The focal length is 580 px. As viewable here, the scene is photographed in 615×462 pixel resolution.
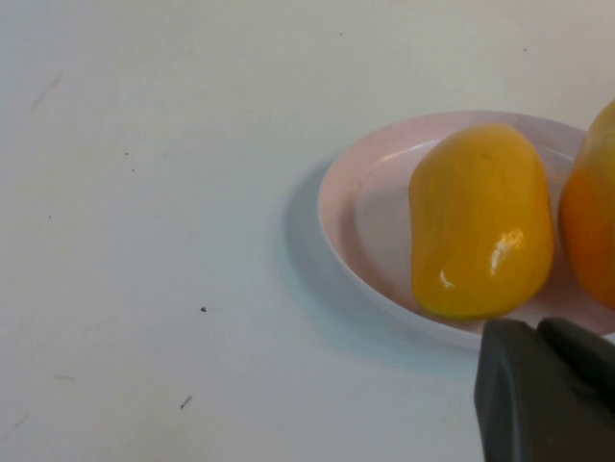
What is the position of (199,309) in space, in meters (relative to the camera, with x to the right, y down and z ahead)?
(-0.052, 0.032, 0.289)

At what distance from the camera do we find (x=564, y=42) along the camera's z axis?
0.496 m

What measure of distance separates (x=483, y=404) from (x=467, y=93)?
0.373 metres

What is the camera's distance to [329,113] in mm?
427

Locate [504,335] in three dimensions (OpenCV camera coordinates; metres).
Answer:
(0.035, 0.016, 0.103)

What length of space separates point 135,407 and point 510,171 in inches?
7.63

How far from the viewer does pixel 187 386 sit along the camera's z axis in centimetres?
25.6

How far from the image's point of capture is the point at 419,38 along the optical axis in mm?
514

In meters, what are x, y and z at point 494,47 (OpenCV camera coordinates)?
(0.160, -0.165, 0.495)

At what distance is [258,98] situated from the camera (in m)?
0.447

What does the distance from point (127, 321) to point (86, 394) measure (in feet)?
0.135

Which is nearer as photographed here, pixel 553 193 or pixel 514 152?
pixel 514 152

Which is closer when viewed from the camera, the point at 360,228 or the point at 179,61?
the point at 360,228

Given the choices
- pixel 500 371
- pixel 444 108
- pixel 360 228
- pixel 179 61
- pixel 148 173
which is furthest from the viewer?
pixel 179 61

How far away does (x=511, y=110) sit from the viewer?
41.8cm

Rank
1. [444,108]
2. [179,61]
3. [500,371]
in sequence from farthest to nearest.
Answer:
[179,61] → [444,108] → [500,371]

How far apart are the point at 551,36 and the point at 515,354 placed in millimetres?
491

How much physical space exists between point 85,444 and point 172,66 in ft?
1.131

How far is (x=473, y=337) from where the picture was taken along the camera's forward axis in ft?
0.799

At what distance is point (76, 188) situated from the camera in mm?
369

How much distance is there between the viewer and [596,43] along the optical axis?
0.493 meters

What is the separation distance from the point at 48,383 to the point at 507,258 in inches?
8.08
